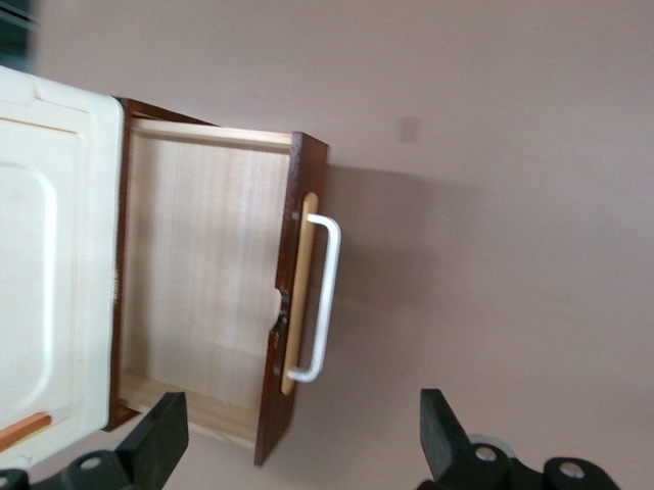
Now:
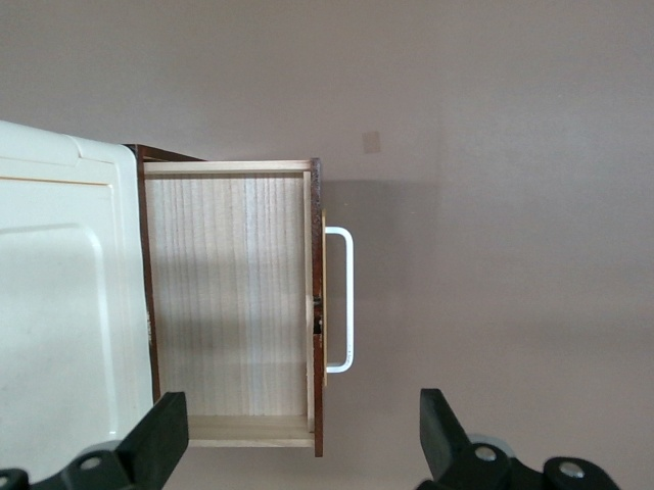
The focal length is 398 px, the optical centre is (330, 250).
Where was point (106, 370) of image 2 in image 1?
[45, 318]
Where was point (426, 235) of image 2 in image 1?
[457, 248]
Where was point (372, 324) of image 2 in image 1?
[378, 337]
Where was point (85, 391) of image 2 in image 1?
[10, 334]
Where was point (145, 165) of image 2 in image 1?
[138, 122]
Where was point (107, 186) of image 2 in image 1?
[76, 134]
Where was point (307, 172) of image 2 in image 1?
[290, 147]
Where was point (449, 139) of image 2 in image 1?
[505, 135]
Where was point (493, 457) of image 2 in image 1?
on the gripper
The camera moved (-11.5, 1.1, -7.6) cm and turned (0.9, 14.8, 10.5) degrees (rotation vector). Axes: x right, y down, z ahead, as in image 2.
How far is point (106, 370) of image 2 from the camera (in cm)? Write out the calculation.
Match in image 1: (45, 318)
Lens distortion: small
With the camera's turn undone = (45, 318) rotated by (-0.9, -14.8, -10.5) degrees = (-127, 420)
Disparity in x = -127 - 106 = -233 px
Pixels from centre = -127 - 330 = -457 px
Depth = (focal length * move right - pixels from centre * move ahead) / disparity = (398 * (-11.5) - (-457) * (-7.6)) / (-233) = (-4577 - 3473.2) / (-233) = -8050.2 / (-233) = 34.6 cm
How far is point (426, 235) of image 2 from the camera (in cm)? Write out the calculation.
Match in image 1: (457, 248)
Lens distortion: small
With the camera's turn undone = (457, 248) rotated by (-0.9, -14.8, -10.5) degrees = (349, 241)
Disparity in x = 349 - 426 = -77 px
Pixels from centre = 349 - 330 = 19 px
Depth = (focal length * move right - pixels from centre * move ahead) / disparity = (398 * (-11.5) - 19 * (-7.6)) / (-77) = (-4577 - (-144.4)) / (-77) = -4432.6 / (-77) = 57.6 cm
